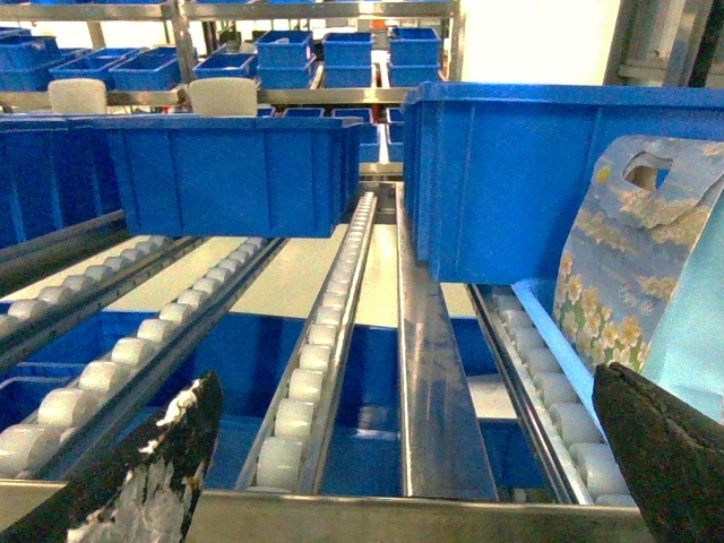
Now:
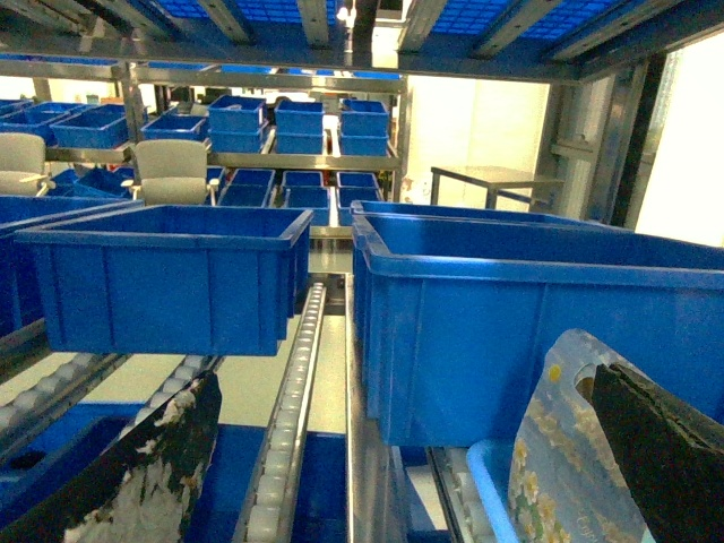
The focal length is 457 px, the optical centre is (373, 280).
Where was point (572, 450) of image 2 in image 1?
[618, 237]
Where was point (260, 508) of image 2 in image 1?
[320, 328]
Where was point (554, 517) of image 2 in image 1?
[597, 301]
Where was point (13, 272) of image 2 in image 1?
[91, 164]
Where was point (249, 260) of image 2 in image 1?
[303, 141]
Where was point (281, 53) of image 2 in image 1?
out of view
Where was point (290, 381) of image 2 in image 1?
[344, 254]
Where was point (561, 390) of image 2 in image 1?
[609, 186]
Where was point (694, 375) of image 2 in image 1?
out of view
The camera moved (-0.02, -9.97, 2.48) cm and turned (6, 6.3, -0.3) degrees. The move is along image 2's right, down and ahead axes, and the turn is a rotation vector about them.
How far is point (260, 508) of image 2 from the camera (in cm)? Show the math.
Same point in image 1: (320, 328)
Lens distortion: small
With the camera's turn undone = (320, 328) rotated by (-6, -6.3, 0.3) degrees = (266, 378)
Disparity in y = 378 - 508 = -130 px
Pixels from centre = 378 - 280 = 98 px
Depth = (focal length × move down - pixels from centre × move ahead) / disparity = (457 × (-9.97) - 98 × 2.48) / (-130) = (-4556.29 - 243.04) / (-130) = -4799.33 / (-130) = 36.9 cm
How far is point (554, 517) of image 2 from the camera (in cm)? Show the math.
Same point in image 1: (597, 301)
Lens distortion: small
With the camera's turn undone = (597, 301) rotated by (-6, -6.3, 0.3) degrees = (539, 348)
Disparity in y = 348 - 517 = -169 px
Pixels from centre = 348 - 280 = 68 px
Depth = (focal length × move down - pixels from centre × move ahead) / disparity = (457 × (-9.97) - 68 × 2.48) / (-169) = (-4556.29 - 168.64) / (-169) = -4724.93 / (-169) = 28.0 cm
